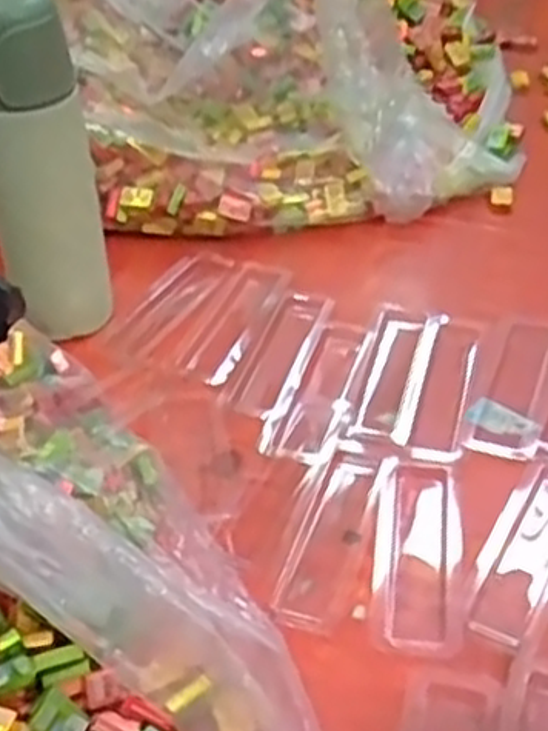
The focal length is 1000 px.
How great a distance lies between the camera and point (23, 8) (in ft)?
1.989

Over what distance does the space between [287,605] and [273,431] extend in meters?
0.121

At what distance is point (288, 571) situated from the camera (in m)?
0.558

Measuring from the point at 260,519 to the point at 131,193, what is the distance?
0.319 m

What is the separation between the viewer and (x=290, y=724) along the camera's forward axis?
460 mm

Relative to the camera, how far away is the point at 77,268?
2.279ft

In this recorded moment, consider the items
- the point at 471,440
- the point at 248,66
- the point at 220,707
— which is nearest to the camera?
the point at 220,707

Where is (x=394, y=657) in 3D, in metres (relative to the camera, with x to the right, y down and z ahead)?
(0.061, 0.149, 0.503)

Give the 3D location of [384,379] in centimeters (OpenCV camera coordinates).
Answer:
(7.3, 1.0, 67.0)

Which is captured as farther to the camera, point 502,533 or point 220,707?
point 502,533

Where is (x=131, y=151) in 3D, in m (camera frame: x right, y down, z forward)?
(-0.115, -0.172, 0.813)

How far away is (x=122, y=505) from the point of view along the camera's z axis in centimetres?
57.1

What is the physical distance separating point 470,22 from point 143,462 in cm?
64.0

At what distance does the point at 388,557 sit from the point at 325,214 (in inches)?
13.47

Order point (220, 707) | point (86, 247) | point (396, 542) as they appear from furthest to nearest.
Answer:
point (86, 247), point (396, 542), point (220, 707)

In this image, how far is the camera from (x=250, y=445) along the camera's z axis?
625 millimetres

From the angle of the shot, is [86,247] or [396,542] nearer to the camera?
[396,542]

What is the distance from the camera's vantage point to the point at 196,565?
551mm

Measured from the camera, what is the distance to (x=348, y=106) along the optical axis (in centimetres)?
78.9

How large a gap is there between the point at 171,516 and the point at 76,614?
0.106m

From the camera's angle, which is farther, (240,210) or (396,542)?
(240,210)

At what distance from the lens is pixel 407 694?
19.24 inches

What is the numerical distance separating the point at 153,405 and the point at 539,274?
30.4 centimetres
